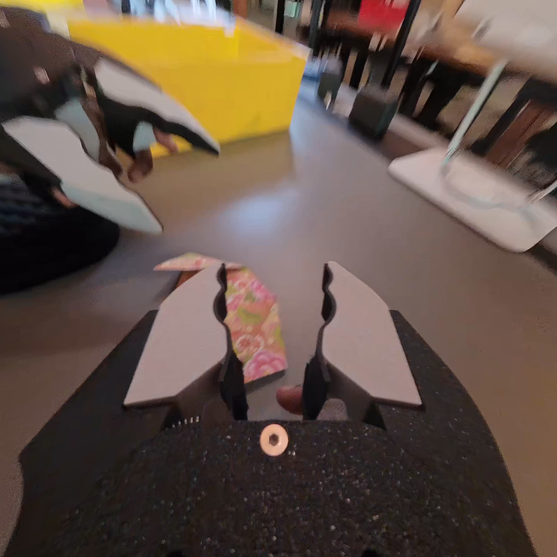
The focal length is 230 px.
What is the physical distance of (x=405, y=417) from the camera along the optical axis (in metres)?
0.058

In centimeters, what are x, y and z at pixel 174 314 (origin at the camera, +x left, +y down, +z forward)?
(3.9, 1.3, 8.9)

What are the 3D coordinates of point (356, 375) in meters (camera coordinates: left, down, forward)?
(-0.023, 0.028, 0.068)

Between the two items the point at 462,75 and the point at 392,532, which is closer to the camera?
the point at 392,532

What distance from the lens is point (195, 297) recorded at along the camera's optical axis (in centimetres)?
9.7

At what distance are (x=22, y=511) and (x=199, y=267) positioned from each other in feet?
0.615

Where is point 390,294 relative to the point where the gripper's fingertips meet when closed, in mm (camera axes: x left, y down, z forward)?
(-116, 24, 93)

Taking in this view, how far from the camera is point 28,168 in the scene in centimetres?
13.2

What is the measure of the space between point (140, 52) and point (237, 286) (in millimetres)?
462

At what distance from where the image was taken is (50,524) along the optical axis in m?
0.042

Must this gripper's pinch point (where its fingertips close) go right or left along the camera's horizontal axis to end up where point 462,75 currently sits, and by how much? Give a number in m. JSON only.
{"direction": "right", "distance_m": 1.028}

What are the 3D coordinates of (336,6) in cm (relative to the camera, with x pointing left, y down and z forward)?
(-46.5, -216.2, 185.9)

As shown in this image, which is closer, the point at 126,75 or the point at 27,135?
the point at 27,135

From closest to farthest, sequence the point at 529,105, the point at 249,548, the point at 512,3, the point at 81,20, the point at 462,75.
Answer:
the point at 249,548, the point at 512,3, the point at 81,20, the point at 462,75, the point at 529,105

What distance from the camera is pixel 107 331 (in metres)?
0.184

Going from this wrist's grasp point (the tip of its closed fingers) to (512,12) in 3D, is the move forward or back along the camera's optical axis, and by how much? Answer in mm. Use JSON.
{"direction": "forward", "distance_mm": 108}

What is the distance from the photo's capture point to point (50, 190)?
169 mm

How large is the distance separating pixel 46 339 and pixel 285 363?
180mm

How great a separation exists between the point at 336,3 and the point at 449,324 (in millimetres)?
2764

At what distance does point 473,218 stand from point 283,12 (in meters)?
3.472

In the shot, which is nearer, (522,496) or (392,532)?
(392,532)

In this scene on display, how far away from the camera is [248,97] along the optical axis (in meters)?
0.352

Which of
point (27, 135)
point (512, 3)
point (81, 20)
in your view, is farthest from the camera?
point (81, 20)

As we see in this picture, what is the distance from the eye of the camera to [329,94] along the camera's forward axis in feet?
1.736

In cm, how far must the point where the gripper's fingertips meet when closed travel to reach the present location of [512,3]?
39.8

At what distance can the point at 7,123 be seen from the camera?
5.20 inches
